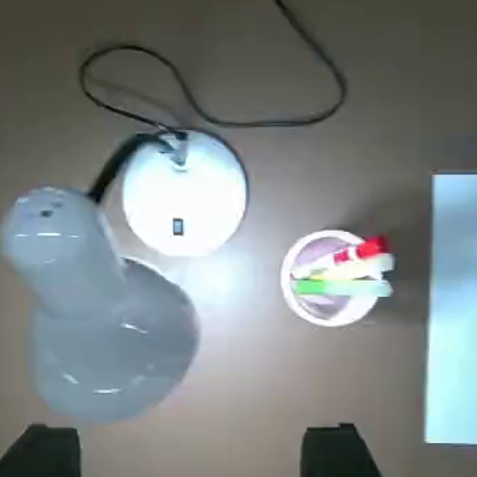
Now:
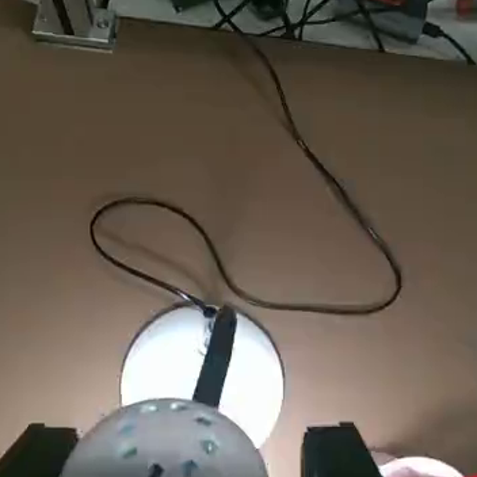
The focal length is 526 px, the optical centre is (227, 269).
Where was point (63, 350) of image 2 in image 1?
[77, 179]
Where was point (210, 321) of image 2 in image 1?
[183, 143]
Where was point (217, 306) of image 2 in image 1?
[188, 131]
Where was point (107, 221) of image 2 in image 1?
[94, 69]
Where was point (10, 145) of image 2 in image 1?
[5, 12]
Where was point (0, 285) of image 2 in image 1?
[23, 134]
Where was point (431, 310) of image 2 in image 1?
[371, 114]
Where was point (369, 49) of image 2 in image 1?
out of view
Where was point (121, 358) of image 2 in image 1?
[121, 180]
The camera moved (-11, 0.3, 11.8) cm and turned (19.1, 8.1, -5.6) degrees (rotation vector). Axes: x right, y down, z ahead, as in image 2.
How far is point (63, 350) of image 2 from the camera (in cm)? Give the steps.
Same point in image 1: (77, 179)
Lens distortion: small
Without the rotation = (77, 179) rotated by (-19.1, -8.1, 5.6) degrees = (-5, 337)
Shift in x = -5 - 63 = -68 px
Pixels from centre = -5 - 227 = -232 px
Depth = (focal length × move right - pixels from centre × move ahead) / shift = (526 × (-11) - (-232) × 11.8) / (-68) = (-5786 - (-2737.6)) / (-68) = -3048.4 / (-68) = 44.8 cm
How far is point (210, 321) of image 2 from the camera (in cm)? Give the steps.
Same point in image 1: (183, 143)
Lens distortion: small
Without the rotation = (183, 143) rotated by (-19.1, -8.1, 5.6) degrees = (112, 313)
Shift in x = 112 - 210 = -98 px
Pixels from centre = 112 - 227 = -115 px
Depth = (focal length × move right - pixels from centre × move ahead) / shift = (526 × (-11) - (-115) × 11.8) / (-98) = (-5786 - (-1357)) / (-98) = -4429 / (-98) = 45.2 cm
